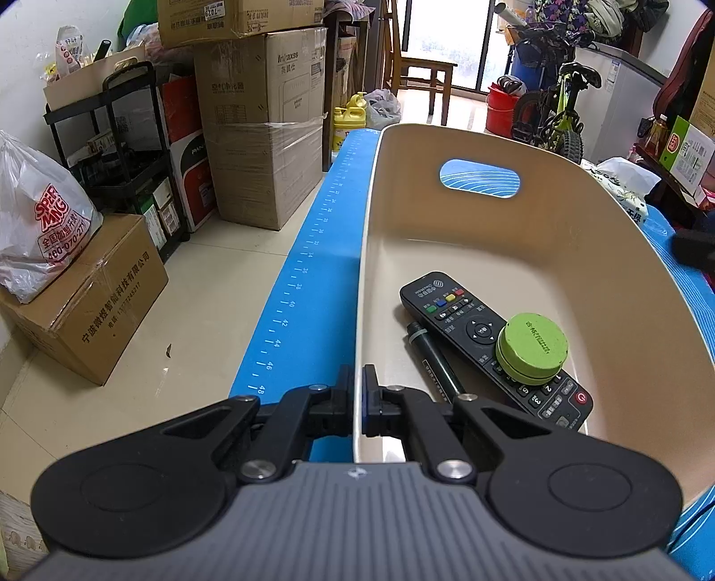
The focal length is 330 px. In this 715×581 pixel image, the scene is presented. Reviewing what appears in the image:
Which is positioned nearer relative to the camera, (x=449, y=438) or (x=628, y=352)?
(x=449, y=438)

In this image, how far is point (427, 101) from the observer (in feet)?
7.27

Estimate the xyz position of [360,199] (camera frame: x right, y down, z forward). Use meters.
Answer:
(0.002, -0.108, 0.379)

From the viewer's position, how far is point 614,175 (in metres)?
0.40

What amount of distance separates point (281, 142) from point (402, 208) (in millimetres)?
728

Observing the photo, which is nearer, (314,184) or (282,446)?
(282,446)

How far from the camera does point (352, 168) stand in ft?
1.42

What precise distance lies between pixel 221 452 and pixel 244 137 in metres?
0.96

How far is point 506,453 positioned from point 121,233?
2.985ft

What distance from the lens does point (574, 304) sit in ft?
0.86

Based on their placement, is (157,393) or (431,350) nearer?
(431,350)

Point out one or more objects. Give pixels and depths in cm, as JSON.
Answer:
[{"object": "black remote", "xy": [492, 344], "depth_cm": 21.7}, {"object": "beige bin", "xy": [626, 277], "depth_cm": 19.7}, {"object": "green round tin", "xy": [532, 347], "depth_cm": 19.2}, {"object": "blue-matted table", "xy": [309, 277], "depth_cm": 29.0}, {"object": "dark marker", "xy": [431, 358], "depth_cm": 22.5}]

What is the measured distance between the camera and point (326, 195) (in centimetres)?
38.2

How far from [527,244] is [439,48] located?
9.979ft

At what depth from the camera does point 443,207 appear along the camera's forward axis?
1.022 feet

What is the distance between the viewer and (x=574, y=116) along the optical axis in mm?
778

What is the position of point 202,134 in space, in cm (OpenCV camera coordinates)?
(-49.6, -50.4, 89.1)

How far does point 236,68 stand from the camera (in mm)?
682
